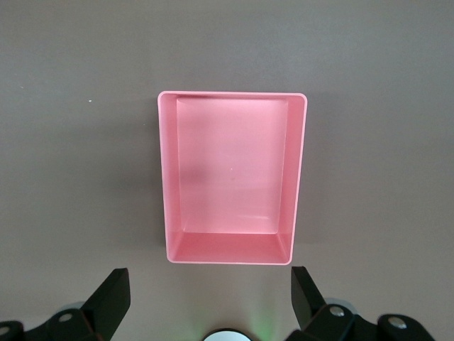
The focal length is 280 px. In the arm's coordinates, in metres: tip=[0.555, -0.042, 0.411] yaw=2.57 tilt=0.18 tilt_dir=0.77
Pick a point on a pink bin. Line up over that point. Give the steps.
Pink bin: at (232, 145)
Going straight down, the gripper lands at: (229, 142)
Gap right in the image ≈ 0.007 m
Gap up in the image ≈ -0.005 m
Image right, in the arm's axes = (cos(yaw), sin(yaw)) = (cos(2.57), sin(2.57)) = (-0.841, 0.541)
Image up, in the arm's axes = (-sin(yaw), cos(yaw)) = (-0.541, -0.841)
Move = gap right × image right + gap up × image up = 0.007 × (-0.841, 0.541) + (-0.005) × (-0.541, -0.841) = (-0.003, 0.008) m
Target = tip + move = (0.555, -0.042) + (-0.003, 0.008) = (0.552, -0.034) m
Length of the move = √((-0.003)² + 0.008²) = 0.009 m
Lined up already (within 0.02 m)? 0.009 < 0.02, so yes
